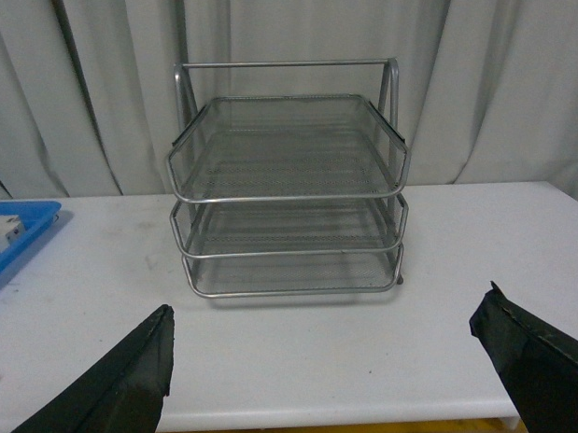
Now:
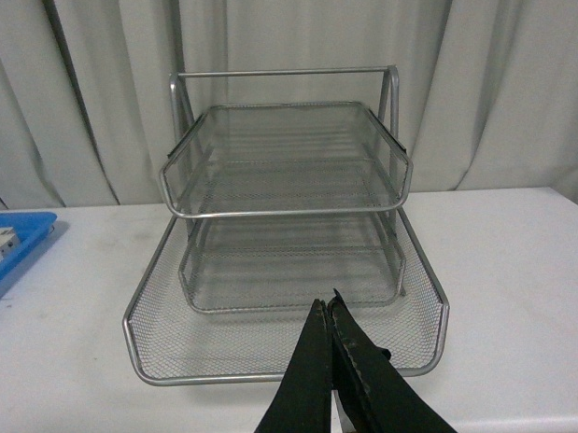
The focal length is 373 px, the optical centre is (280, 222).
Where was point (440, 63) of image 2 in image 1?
[439, 57]
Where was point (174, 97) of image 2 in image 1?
[178, 87]
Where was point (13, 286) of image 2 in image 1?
[19, 272]
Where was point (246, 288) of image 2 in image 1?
[248, 275]
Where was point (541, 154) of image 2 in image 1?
[538, 148]
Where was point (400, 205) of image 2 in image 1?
[398, 192]
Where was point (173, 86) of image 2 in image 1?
[177, 76]
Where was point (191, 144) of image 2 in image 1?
[195, 133]
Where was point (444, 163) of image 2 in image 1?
[442, 157]
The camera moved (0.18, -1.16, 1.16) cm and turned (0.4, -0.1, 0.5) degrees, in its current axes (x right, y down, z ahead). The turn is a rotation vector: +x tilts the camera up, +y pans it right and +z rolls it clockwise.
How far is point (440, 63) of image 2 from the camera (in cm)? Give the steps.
In image 1: (439, 57)
Lens distortion: small
Without the rotation = (439, 57) rotated by (-0.4, 0.1, -0.5) degrees = (438, 59)
Shift in y = 59 − 63 = -4 px, too small to triangulate
Estimated depth ≈ 60.4 cm
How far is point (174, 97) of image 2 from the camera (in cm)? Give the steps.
In image 1: (178, 87)
Lens distortion: small
Without the rotation = (178, 87) rotated by (-0.4, 0.1, -0.5) degrees = (178, 91)
Shift in y = 91 − 97 = -6 px, too small to triangulate
Estimated depth ≈ 47.0 cm
